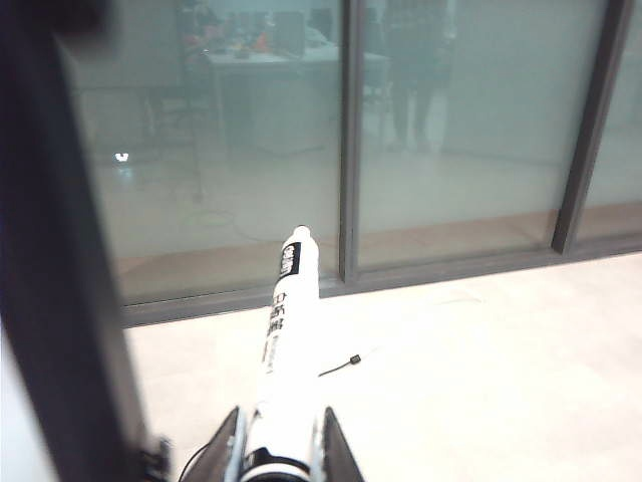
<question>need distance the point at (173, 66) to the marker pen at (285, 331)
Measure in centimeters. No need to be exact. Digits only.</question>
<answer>134</answer>
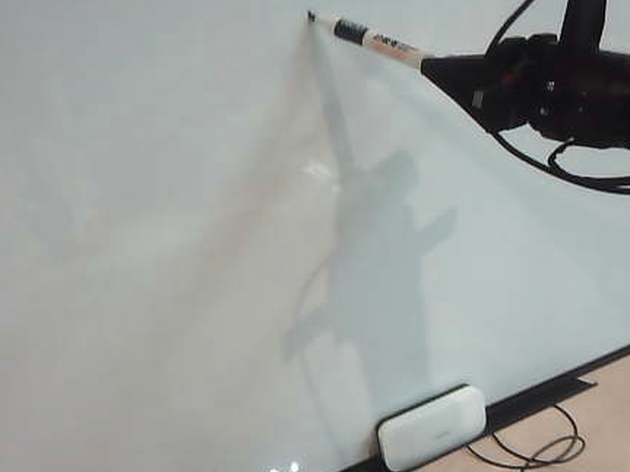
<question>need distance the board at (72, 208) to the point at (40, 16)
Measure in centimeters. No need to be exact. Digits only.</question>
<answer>14</answer>
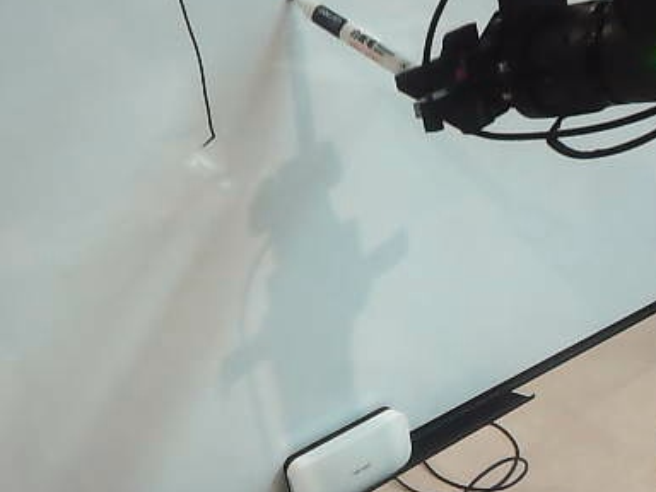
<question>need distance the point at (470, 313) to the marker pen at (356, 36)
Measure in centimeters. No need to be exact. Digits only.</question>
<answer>34</answer>
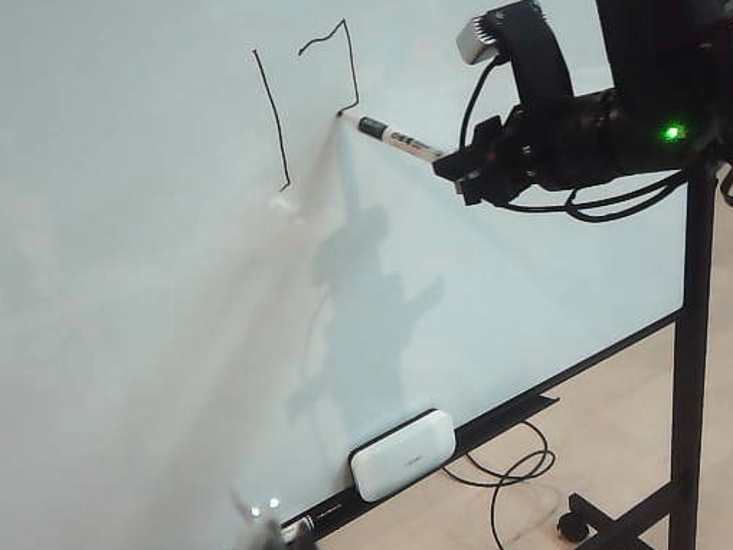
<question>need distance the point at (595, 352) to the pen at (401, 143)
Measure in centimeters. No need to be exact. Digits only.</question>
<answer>48</answer>
